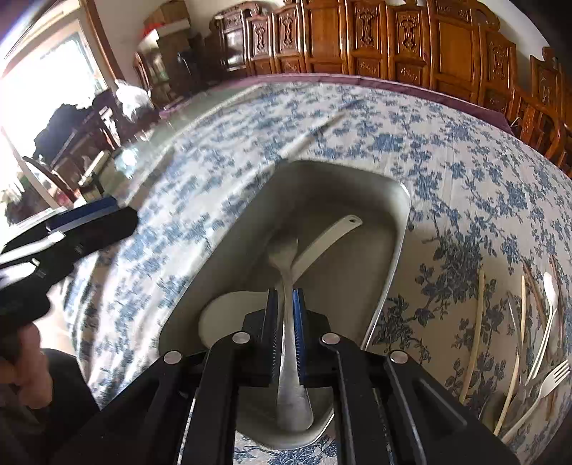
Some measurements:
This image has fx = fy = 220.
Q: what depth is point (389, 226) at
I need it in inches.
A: Maybe 7.6 inches.
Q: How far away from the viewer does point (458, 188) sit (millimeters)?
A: That's 210 millimeters.
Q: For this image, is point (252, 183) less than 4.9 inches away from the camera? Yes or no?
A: No.
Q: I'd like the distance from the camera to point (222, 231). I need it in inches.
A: Depth: 9.4 inches.
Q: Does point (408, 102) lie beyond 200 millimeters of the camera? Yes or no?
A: Yes.
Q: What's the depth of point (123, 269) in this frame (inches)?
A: 9.5 inches, roughly.
